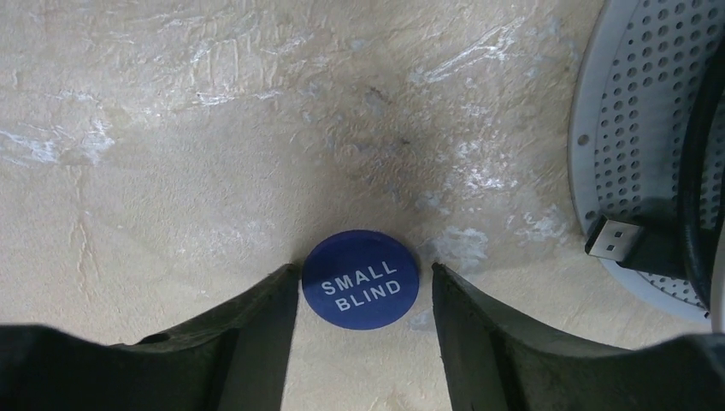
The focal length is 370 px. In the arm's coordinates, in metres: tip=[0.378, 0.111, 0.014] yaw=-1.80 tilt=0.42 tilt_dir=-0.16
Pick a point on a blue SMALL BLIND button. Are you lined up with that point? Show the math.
Blue SMALL BLIND button: at (361, 282)
Going straight down, the gripper lands at: (364, 276)
Error right in the picture: about -0.001 m
Error up in the picture: about 0.000 m
Picture right, in the arm's axes = (cos(yaw), sin(yaw)) = (cos(-1.80), sin(-1.80)) = (-0.227, -0.974)
Picture up, in the arm's axes = (-sin(yaw), cos(yaw)) = (0.974, -0.227)
Move = error right * picture right + error up * picture up = -0.001 * (-0.227, -0.974) + 0.000 * (0.974, -0.227) = (0.000, 0.001) m
Target = tip + move = (0.378, 0.111) + (0.000, 0.001) = (0.378, 0.112) m
Length of the move = sqrt(0.000^2 + 0.001^2) = 0.001 m
Lined up (within 0.02 m)? 0.001 < 0.02, so yes
